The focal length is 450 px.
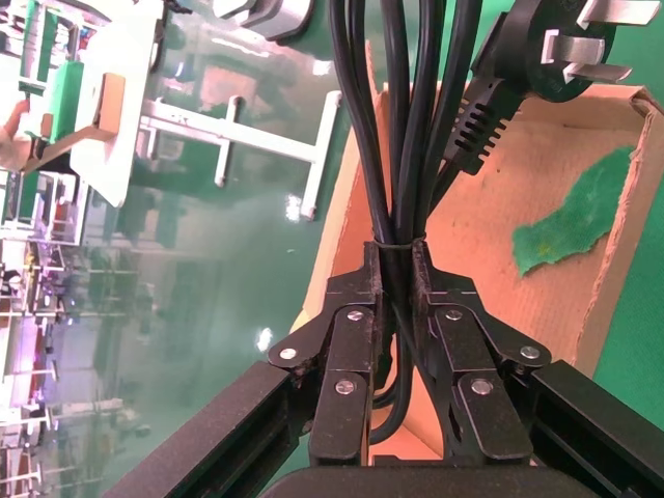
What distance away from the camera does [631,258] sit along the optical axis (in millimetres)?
247

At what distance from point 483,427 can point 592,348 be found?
21.1 centimetres

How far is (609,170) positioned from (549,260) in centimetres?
6.9

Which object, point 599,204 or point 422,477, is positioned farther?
point 599,204

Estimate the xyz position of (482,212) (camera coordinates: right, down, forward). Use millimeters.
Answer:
(119, -29, 345)

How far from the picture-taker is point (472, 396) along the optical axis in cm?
8.9

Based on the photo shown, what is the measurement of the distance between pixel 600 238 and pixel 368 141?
20.2 cm

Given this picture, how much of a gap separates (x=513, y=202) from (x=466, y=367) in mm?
259

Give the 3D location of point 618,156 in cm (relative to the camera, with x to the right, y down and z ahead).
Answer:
(17.9, -5.8, 26.7)

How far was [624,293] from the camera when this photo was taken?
25.1 cm

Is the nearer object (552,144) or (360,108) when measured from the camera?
(360,108)

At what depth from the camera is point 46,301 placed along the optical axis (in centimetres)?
389.1

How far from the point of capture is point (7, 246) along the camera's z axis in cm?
378.9

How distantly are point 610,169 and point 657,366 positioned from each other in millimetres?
122

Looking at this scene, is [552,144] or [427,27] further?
[552,144]

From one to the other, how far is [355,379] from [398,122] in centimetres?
8.8

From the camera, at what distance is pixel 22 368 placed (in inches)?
148.57

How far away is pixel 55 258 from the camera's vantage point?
3922mm

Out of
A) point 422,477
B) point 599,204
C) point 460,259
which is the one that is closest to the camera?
point 422,477

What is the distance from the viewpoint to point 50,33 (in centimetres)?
307.5

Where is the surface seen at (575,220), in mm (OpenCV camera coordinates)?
(162, -19, 287)

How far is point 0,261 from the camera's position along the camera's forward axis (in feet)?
12.309

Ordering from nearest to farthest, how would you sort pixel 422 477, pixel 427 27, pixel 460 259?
1. pixel 422 477
2. pixel 427 27
3. pixel 460 259
